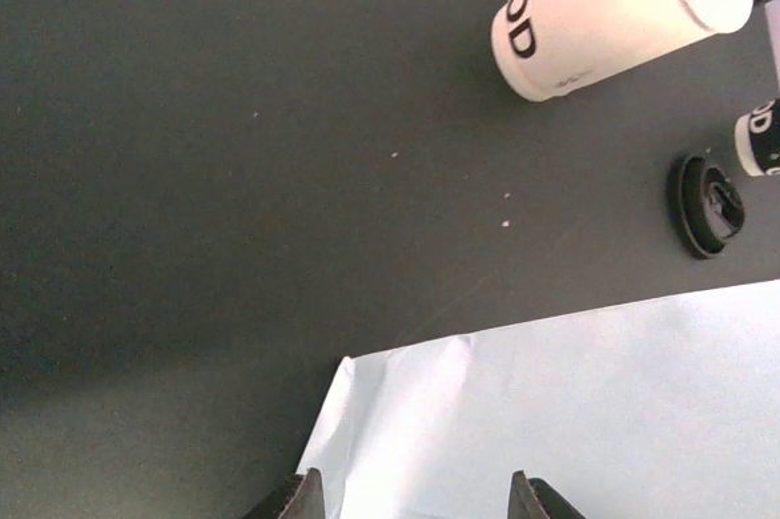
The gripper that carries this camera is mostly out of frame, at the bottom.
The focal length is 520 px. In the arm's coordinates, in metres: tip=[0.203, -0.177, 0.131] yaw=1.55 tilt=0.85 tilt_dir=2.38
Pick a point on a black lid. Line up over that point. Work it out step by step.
Black lid: at (707, 202)
Spot straight below the gripper: (214, 448)
Gap right in the picture ≈ 0.361 m
Gap up in the picture ≈ 0.176 m
Picture right, in the arm's axes = (cos(yaw), sin(yaw)) = (cos(1.55), sin(1.55)) = (0.021, 1.000)
Picture up, in the arm's axes = (-sin(yaw), cos(yaw)) = (-1.000, 0.021)
Move = gap right × picture right + gap up × picture up = 0.361 × (0.021, 1.000) + 0.176 × (-1.000, 0.021) = (-0.168, 0.365) m
Goal = tip + move = (0.203, -0.177) + (-0.168, 0.365) = (0.035, 0.188) m
Length of the move = √((-0.168)² + 0.365²) = 0.402 m
Already lined up (within 0.02 m)? 0.402 ≥ 0.02, so no
